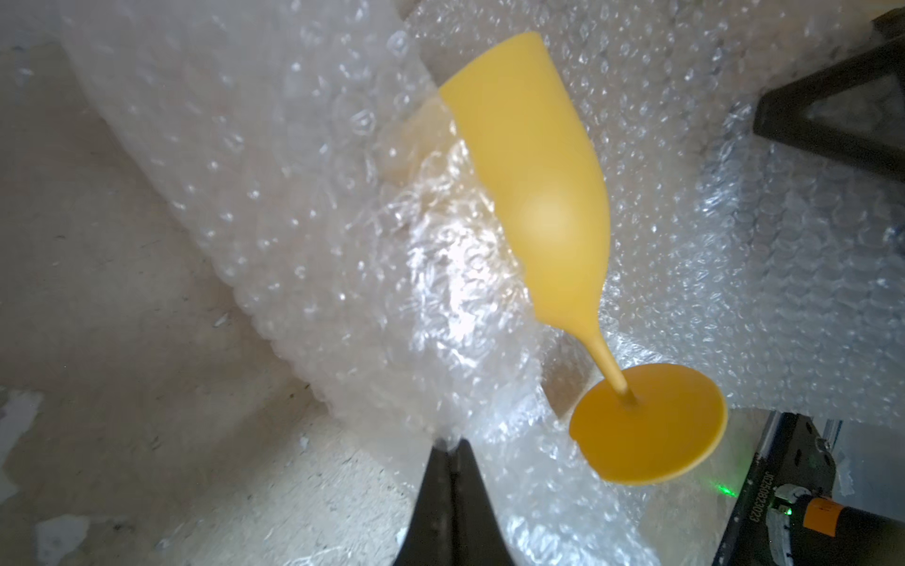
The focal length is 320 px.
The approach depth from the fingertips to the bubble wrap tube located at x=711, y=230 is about 8.7 centimeters.
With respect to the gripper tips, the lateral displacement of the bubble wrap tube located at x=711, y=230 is 12.9 centimeters right.
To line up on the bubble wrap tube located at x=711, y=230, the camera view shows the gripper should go up.
